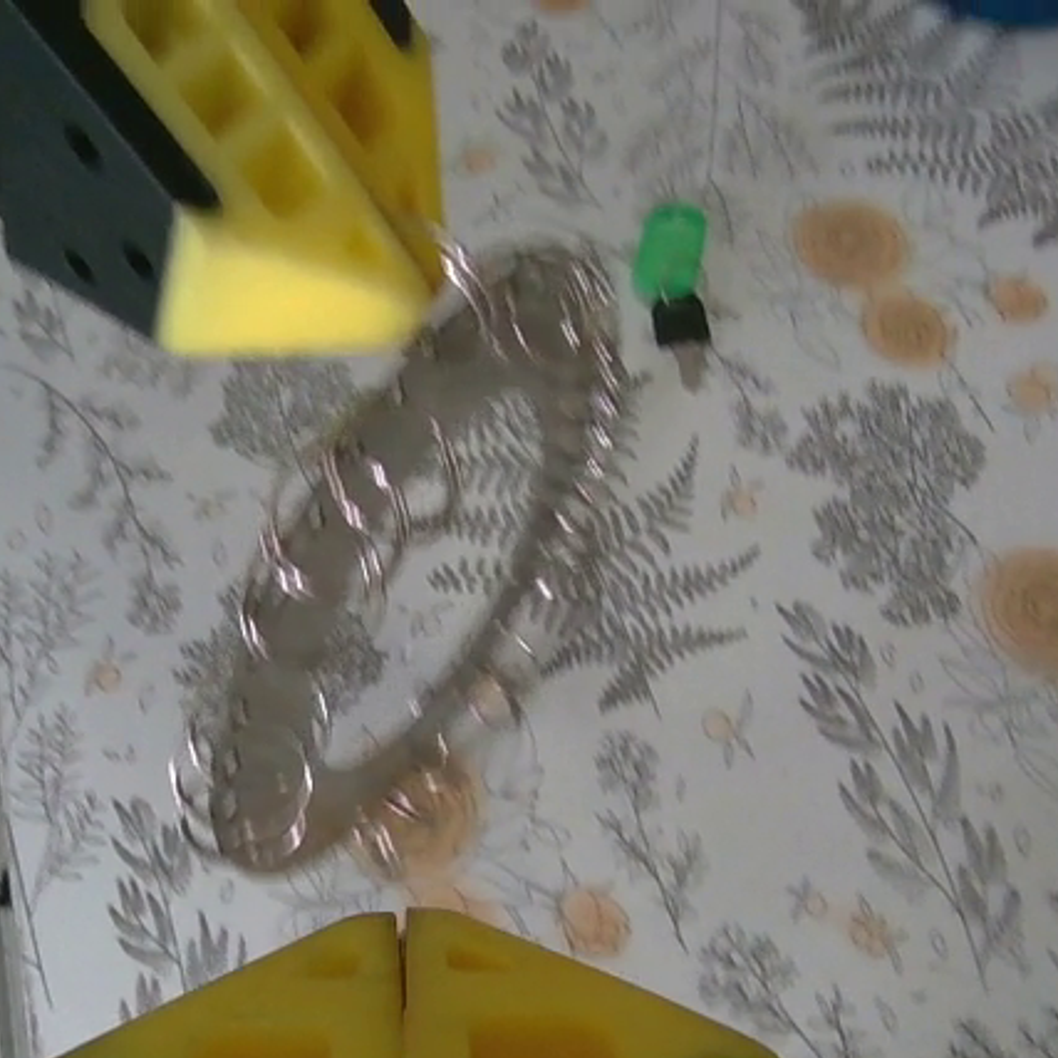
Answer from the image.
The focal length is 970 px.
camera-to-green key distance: 13 inches
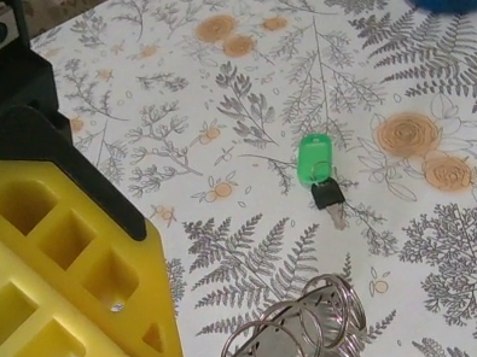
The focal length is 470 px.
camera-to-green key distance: 12 inches
